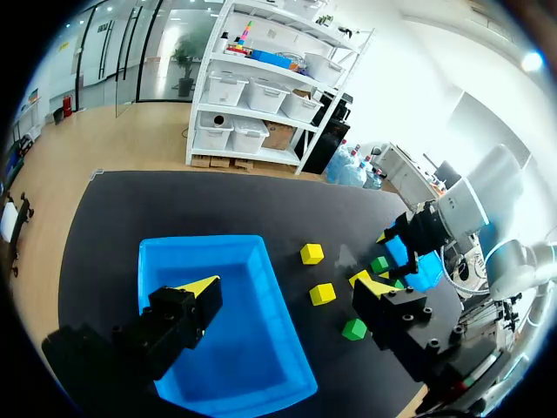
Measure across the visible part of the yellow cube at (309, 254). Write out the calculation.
Physical span ≈ 4.1 cm
Opposite edges: (301, 254), (323, 254)
Span in pixels = 323 − 301 = 22 px
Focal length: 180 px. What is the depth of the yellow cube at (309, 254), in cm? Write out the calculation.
Distance from the camera = focal length × physical span ÷ span in pixels = 180 × 4.1 ÷ 22 = 33.5 cm
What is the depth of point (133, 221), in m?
0.241
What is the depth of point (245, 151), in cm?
151.1
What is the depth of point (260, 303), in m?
0.245
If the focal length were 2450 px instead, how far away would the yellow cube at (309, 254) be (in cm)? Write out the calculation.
Distance from the camera = focal length × physical span ÷ span in pixels = 2450 × 4.1 ÷ 22 = 456.6 cm
